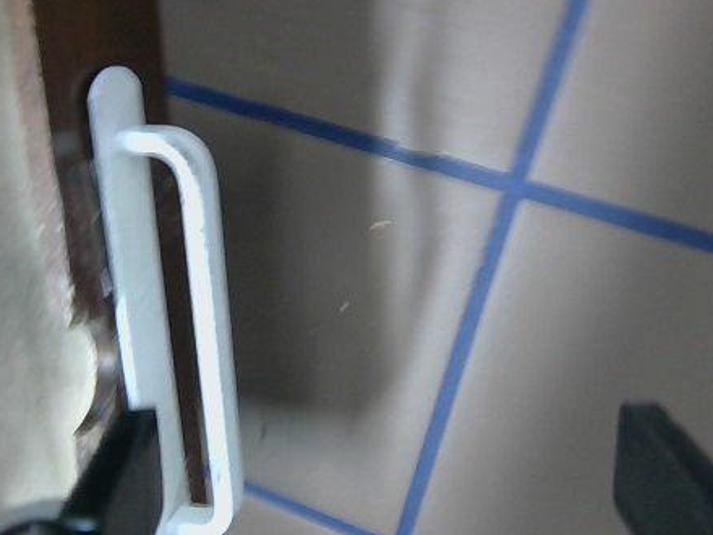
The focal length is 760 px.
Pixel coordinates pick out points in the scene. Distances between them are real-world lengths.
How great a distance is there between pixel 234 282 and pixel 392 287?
0.10 m

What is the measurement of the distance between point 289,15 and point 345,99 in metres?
0.05

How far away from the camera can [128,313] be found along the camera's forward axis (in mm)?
265

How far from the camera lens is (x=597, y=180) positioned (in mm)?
360

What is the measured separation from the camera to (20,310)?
33.6 cm

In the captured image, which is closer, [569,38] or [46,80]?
[46,80]

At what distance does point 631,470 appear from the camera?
0.14 m

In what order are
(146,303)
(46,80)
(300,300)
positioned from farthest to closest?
(300,300) > (146,303) > (46,80)

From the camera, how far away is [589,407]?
40.0 cm

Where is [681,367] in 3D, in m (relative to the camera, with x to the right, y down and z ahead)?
(0.159, 0.049, 0.378)

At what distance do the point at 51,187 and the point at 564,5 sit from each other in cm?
23.5

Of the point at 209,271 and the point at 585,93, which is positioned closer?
the point at 209,271

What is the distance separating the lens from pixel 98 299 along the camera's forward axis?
0.26 m

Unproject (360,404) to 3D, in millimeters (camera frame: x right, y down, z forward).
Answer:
(2, 79, 443)

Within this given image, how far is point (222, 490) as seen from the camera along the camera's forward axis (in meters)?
0.30

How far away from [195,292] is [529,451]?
0.23 metres

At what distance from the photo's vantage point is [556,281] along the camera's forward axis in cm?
38.3

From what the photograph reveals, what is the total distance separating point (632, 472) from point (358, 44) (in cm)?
28.0

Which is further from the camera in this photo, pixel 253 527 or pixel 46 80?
pixel 253 527

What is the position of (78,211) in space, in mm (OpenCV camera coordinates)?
(-90, -18, 243)

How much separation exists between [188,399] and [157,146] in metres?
0.11

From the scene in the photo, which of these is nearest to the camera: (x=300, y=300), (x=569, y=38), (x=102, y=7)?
(x=102, y=7)

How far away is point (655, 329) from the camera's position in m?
0.38
